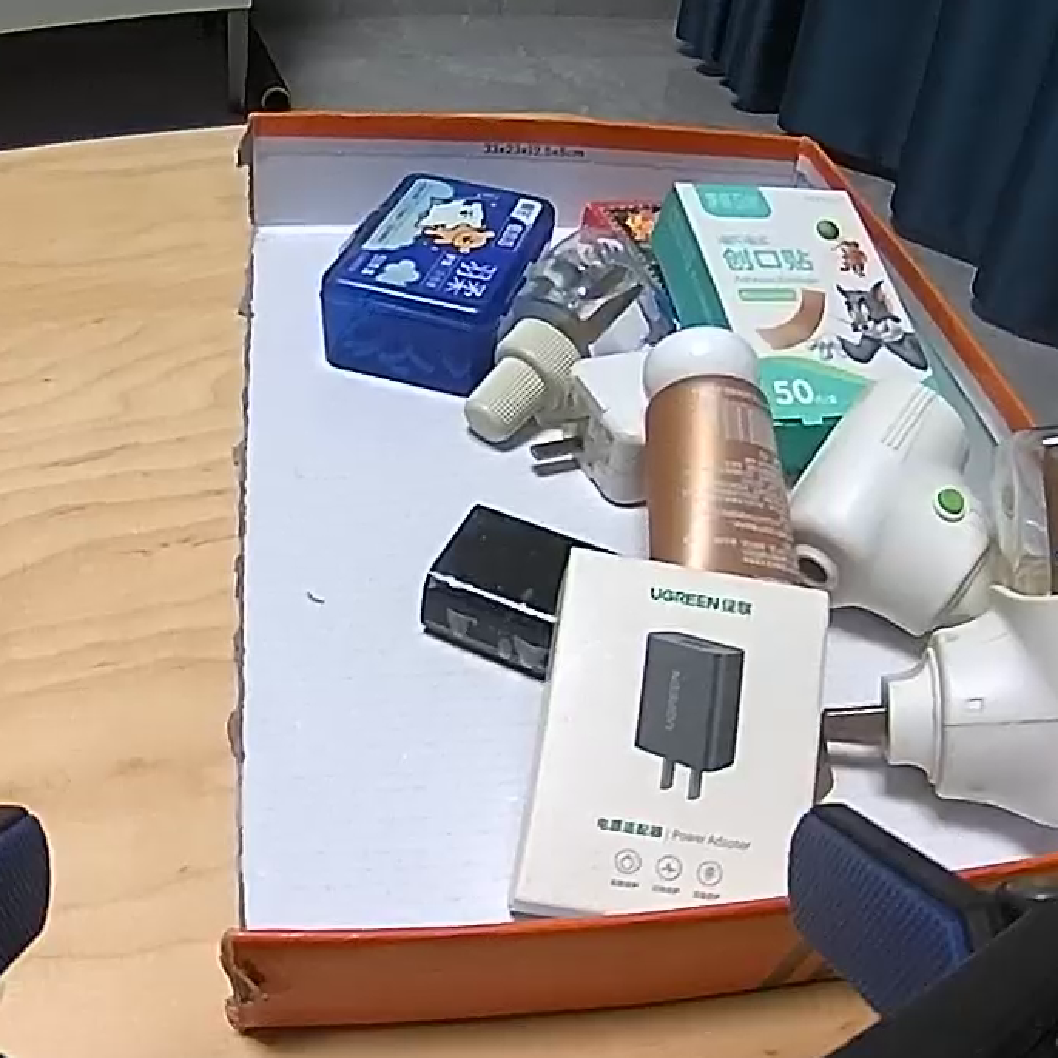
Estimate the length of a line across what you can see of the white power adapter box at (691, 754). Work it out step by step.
Actual size: about 5.8 cm
Opposite edges: (541, 729), (817, 775)
Size in pixels = sqrt((817 - 541)^2 + (775 - 729)^2) = 280 px
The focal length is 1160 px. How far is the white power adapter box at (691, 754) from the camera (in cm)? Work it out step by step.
Depth = focal length * actual size / size in pixels = 1160 * 5.8 / 280 = 24.0 cm
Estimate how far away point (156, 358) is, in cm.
37.5
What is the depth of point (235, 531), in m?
0.322
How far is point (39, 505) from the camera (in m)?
0.325
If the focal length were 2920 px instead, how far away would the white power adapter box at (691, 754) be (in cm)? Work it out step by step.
Depth = focal length * actual size / size in pixels = 2920 * 5.8 / 280 = 60.5 cm
